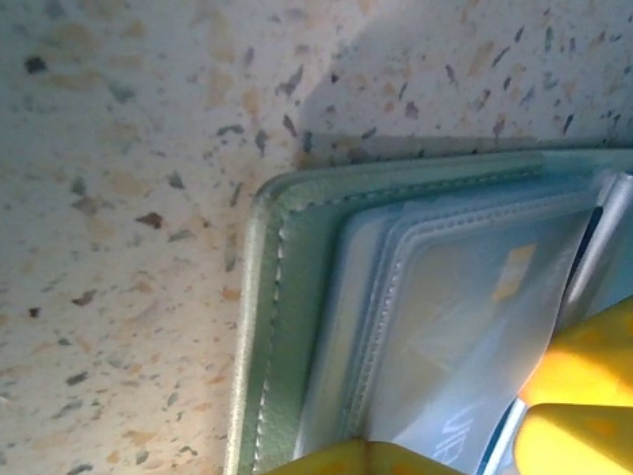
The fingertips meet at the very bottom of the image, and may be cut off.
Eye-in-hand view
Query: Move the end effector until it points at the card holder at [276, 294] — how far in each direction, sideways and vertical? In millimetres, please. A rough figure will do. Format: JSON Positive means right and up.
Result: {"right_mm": -12, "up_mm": 40}
